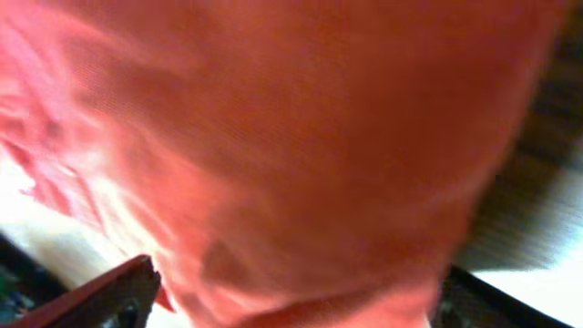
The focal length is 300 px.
Is my end effector aligned on the red fabric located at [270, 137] inside 0.75 inches? Yes or no?
Answer:
no
How far into the scene is the red fabric, counting from the camera, in inches? A rough figure will do.
Answer:
4 inches
